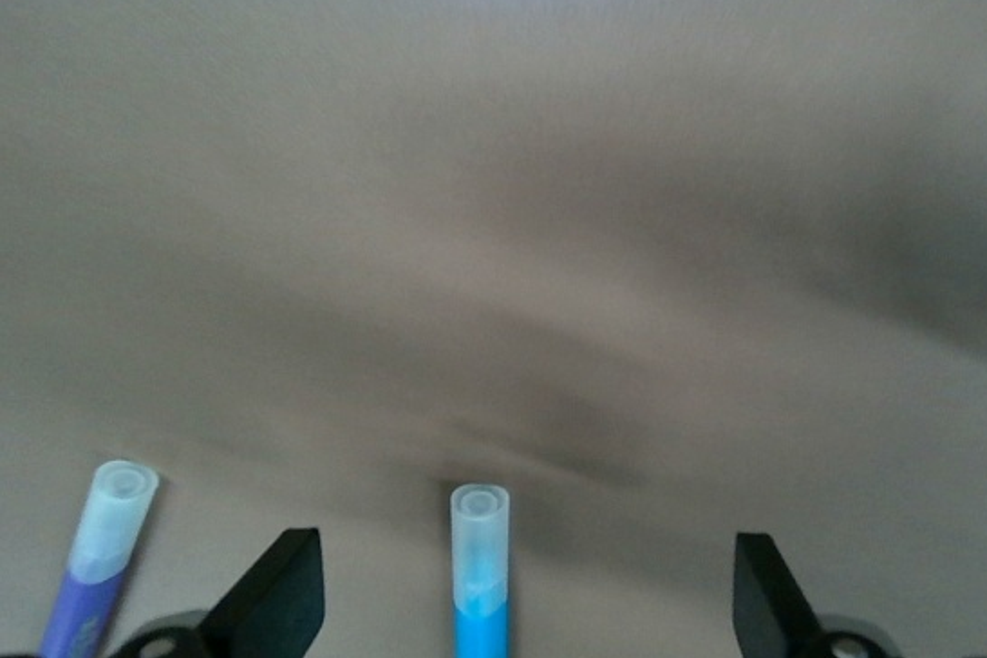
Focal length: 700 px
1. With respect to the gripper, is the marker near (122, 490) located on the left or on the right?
Left
